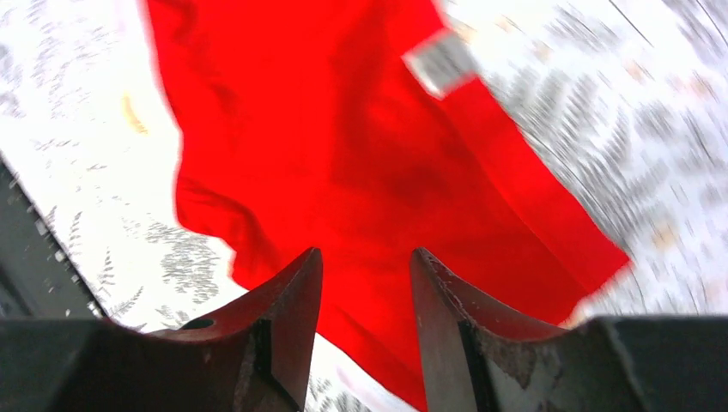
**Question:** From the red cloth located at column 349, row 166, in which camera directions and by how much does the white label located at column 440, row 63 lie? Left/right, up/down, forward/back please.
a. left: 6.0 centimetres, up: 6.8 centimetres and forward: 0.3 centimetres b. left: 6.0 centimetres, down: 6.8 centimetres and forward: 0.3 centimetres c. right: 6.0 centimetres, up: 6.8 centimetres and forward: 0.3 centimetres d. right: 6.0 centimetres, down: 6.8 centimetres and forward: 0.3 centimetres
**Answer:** c. right: 6.0 centimetres, up: 6.8 centimetres and forward: 0.3 centimetres

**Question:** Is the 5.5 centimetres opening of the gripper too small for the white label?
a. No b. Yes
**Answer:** a. No

